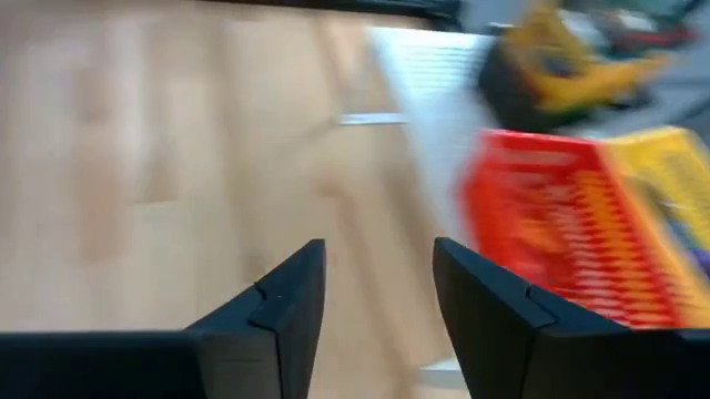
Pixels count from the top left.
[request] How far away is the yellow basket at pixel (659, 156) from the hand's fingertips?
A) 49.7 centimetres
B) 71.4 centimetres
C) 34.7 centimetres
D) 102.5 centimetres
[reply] C
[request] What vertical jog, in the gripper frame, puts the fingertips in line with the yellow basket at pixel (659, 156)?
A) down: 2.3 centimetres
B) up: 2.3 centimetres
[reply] A
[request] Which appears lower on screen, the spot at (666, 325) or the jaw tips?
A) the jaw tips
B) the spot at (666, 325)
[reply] B
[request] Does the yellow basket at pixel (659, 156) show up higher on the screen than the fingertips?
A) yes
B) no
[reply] A
